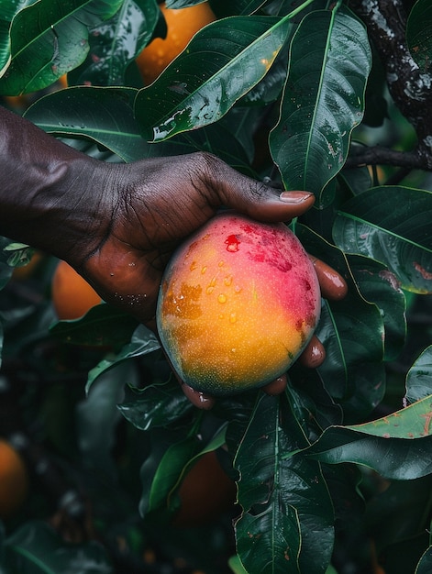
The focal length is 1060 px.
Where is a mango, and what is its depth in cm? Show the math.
Position in the image: (237, 305)
Edges: (204, 391), (268, 225)
Span in pixels = sqrt((268 - 204)^2 + (391 - 225)^2) = 178 px
Real span: about 10.2 cm
Distance = focal length * real span / span in pixels = 1060 * 10.2 / 178 = 60.7 cm
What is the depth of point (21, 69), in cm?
67.3
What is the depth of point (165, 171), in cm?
63.8
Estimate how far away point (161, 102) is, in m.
0.636
